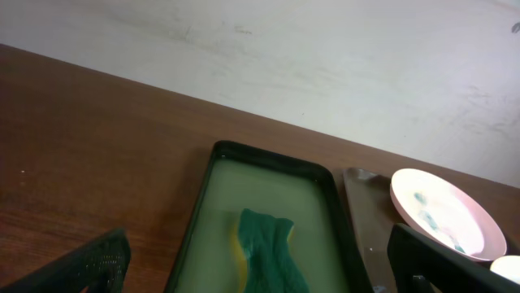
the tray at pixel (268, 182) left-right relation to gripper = right
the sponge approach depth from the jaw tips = 10.1 centimeters
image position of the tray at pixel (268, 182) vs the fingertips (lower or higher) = higher
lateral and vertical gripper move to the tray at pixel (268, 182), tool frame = right 1.2 centimeters; down 15.2 centimeters
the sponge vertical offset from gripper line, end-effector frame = down 14.5 centimeters
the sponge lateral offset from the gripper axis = right 1.0 centimeters
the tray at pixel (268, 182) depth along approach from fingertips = 26.5 centimeters
